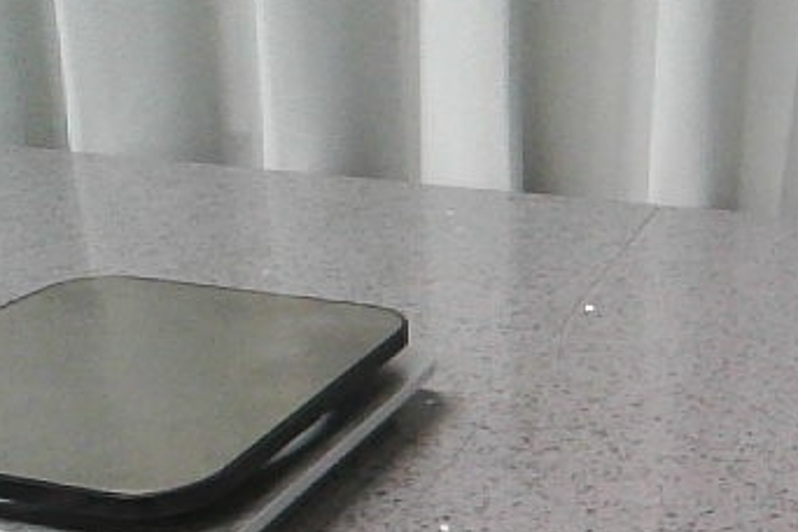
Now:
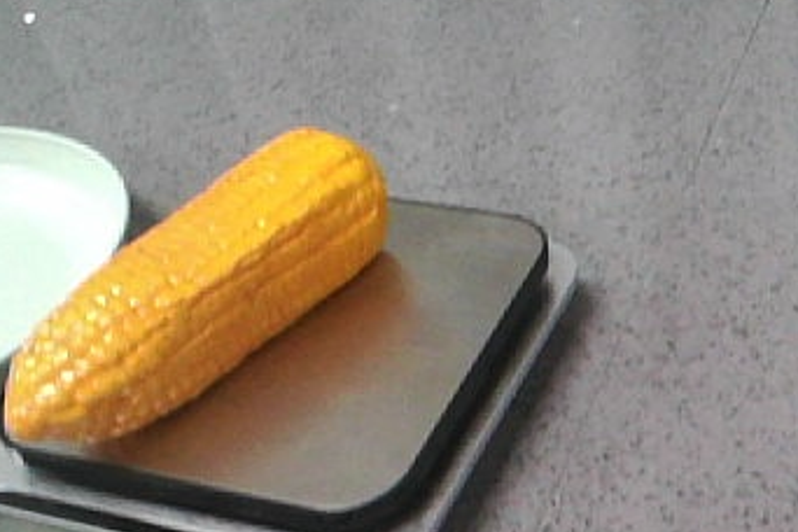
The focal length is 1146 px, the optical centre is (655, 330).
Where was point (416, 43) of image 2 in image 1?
[298, 234]
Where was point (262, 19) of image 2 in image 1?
[146, 212]
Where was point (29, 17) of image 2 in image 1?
out of view
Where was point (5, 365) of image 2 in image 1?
out of view
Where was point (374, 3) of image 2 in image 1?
[262, 208]
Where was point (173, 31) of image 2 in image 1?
[52, 215]
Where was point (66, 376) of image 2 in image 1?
out of view
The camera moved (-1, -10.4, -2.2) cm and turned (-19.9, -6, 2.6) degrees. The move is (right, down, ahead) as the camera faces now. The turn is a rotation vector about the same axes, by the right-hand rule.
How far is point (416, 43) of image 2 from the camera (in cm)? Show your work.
Match in image 1: (298, 234)
Lens distortion: small
Without the rotation = (298, 234) rotated by (19.9, 6, -2.6) degrees = (387, -172)
Parallax in y = -172 - 43 = -215 px
Pixels from centre = -172 - 330 = -502 px
Depth = (focal length × move down - pixels from centre × move ahead) / parallax = (1146 × (-10.4) - (-502) × (-2.2)) / (-215) = (-11918.4 - 1104.4) / (-215) = -13022.8 / (-215) = 60.6 cm
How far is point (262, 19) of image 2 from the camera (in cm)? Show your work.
Match in image 1: (146, 212)
Lens distortion: small
Without the rotation = (146, 212) rotated by (19.9, 6, -2.6) degrees = (229, -186)
Parallax in y = -186 - 19 = -205 px
Pixels from centre = -186 - 330 = -516 px
Depth = (focal length × move down - pixels from centre × move ahead) / parallax = (1146 × (-10.4) - (-516) × (-2.2)) / (-205) = (-11918.4 - 1135.2) / (-205) = -13053.6 / (-205) = 63.7 cm
